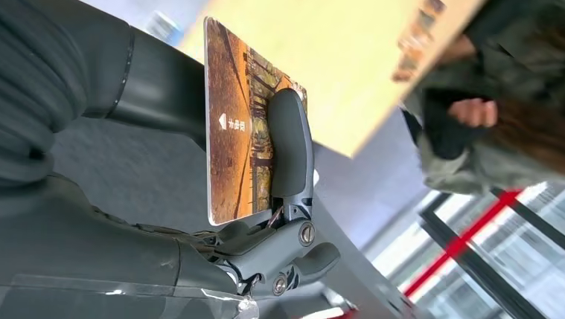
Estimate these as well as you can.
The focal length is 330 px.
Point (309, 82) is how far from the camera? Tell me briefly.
Point (309, 82) sits about 52.1 cm away.

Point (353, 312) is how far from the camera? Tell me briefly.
Point (353, 312) sits about 108.0 cm away.

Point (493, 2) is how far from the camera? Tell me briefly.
Point (493, 2) sits about 60.3 cm away.

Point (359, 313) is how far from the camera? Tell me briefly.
Point (359, 313) sits about 106.8 cm away.

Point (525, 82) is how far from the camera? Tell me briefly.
Point (525, 82) sits about 66.6 cm away.

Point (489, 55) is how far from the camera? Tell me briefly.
Point (489, 55) sits about 71.7 cm away.

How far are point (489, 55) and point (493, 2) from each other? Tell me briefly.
Around 14.4 cm, point to point.

